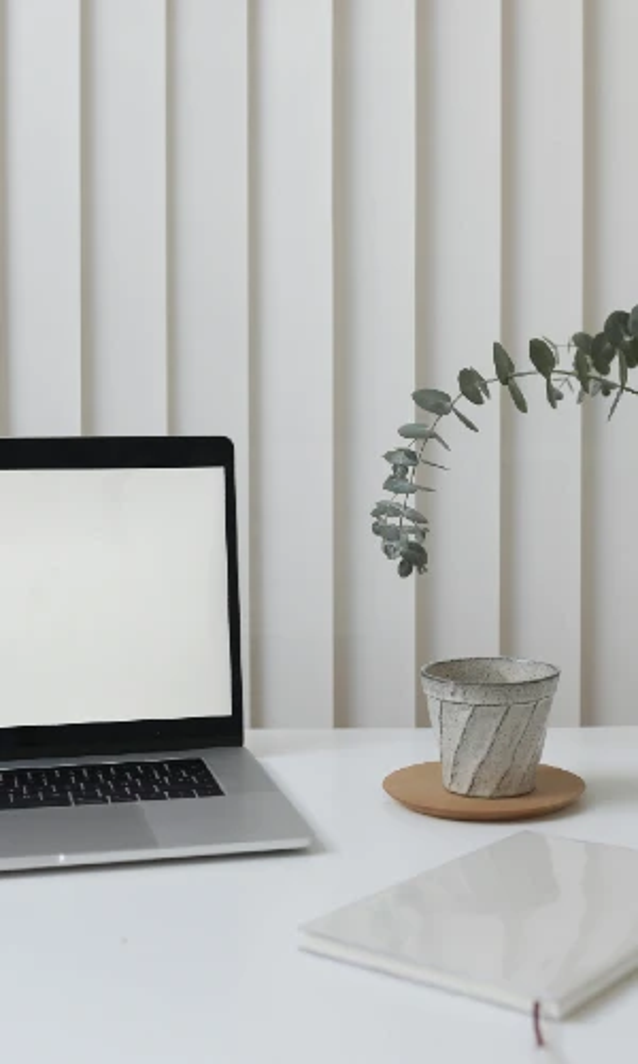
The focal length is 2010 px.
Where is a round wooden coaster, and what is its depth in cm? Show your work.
Position in the image: (460, 807)
Edges: (383, 788), (579, 796)
Size in the image = √((579 − 383)² + (796 − 788)²) = 196 px
Real size ≈ 12.3 cm
Depth = focal length × real size / size in the image = 2010 × 12.3 / 196 = 126.1 cm
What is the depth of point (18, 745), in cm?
135.7
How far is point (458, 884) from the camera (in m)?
1.091
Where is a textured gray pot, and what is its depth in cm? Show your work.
Position in the image: (490, 722)
Edges: (488, 658), (490, 796)
Size in the image = √((490 − 488)² + (796 − 658)²) = 138 px
Real size ≈ 8.6 cm
Depth = focal length × real size / size in the image = 2010 × 8.6 / 138 = 125.3 cm
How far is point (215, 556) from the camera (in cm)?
140.0
